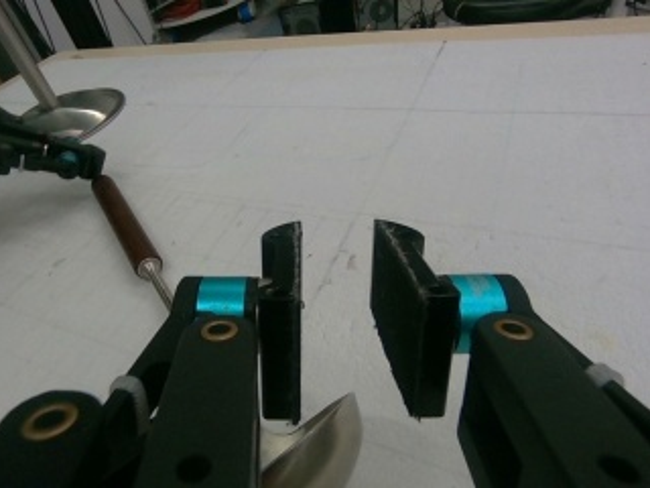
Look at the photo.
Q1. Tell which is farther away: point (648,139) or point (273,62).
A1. point (273,62)

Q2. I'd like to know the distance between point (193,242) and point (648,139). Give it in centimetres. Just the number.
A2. 28.2

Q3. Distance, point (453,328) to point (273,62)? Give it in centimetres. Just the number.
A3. 45.5

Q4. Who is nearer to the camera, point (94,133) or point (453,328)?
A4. point (453,328)

